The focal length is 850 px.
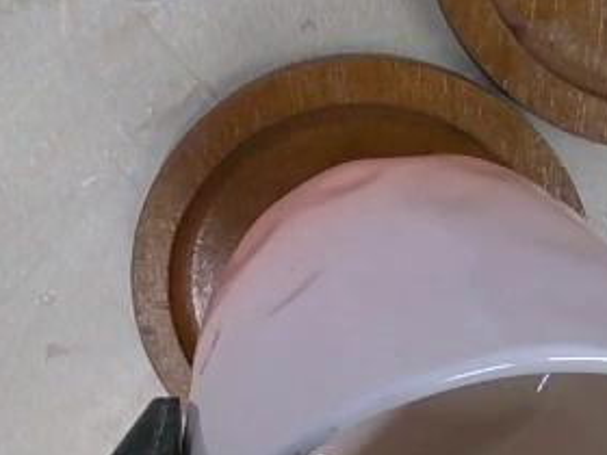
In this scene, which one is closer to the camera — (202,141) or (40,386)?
(202,141)

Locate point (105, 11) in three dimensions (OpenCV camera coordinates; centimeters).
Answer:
(-4.6, -5.0, 19.7)

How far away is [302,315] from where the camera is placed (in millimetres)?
112

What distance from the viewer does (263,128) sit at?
193 mm

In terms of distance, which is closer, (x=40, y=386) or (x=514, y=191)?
(x=514, y=191)

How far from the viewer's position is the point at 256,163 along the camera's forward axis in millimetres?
196

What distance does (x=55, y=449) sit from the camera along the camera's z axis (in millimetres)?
230

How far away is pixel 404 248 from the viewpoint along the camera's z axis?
0.384 feet

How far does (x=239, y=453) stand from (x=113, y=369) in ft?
0.446

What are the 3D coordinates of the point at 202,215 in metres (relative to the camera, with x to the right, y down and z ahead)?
(-0.024, -0.003, 0.200)

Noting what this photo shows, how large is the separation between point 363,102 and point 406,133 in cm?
1.2

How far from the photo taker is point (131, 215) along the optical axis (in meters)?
0.210

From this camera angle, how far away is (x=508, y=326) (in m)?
0.093

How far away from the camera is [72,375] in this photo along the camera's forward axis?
22.4cm

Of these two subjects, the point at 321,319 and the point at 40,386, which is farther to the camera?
the point at 40,386

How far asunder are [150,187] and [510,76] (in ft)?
0.277

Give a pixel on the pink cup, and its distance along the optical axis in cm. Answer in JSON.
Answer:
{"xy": [430, 315], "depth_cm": 9.9}

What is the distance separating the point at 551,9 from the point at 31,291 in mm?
143
